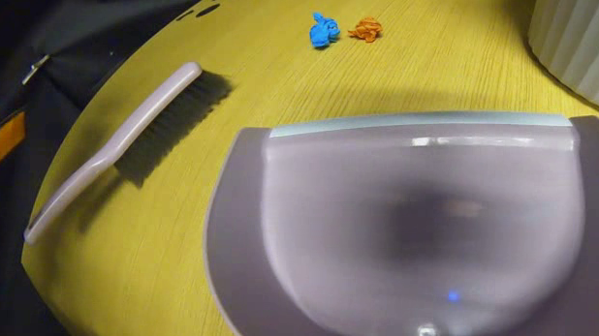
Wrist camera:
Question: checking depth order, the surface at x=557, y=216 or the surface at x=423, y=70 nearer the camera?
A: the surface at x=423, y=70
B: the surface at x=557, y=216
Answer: B

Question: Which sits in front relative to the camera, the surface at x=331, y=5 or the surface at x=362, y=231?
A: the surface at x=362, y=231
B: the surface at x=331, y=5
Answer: A

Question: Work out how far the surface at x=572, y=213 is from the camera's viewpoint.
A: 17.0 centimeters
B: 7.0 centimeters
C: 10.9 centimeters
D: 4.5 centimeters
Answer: C

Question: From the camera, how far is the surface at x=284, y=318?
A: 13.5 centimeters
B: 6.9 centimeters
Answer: A

